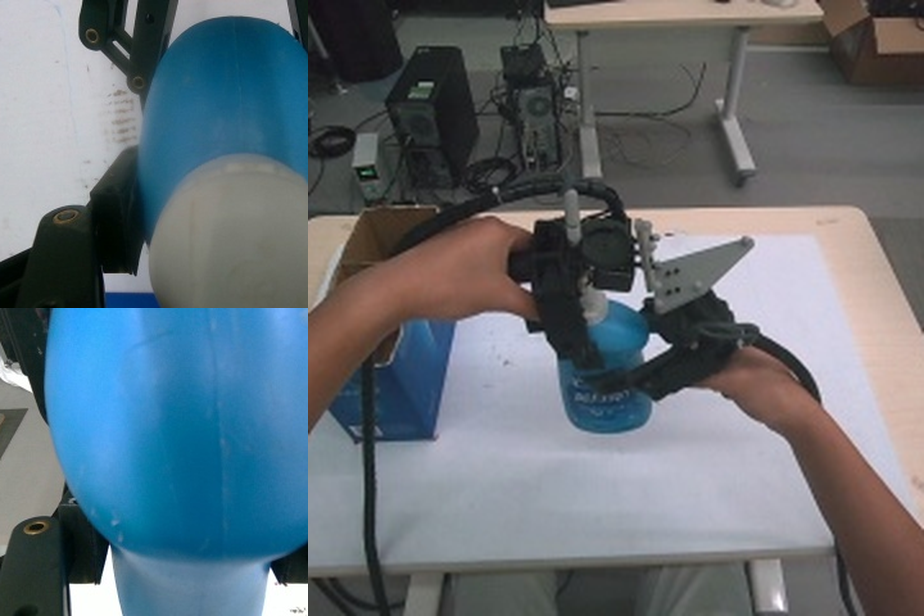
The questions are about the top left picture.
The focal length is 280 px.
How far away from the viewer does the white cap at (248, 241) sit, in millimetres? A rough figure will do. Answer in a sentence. I'd say 50 mm.
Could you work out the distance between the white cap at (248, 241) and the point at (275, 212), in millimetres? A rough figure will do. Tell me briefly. Straight line: 8 mm.
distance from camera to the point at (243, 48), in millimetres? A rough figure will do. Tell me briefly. Maybe 66 mm.
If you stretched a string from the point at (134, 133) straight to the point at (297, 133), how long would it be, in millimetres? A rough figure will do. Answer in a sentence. It comes to 291 mm.
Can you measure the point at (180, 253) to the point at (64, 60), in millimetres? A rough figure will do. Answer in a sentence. That's roughly 343 mm.
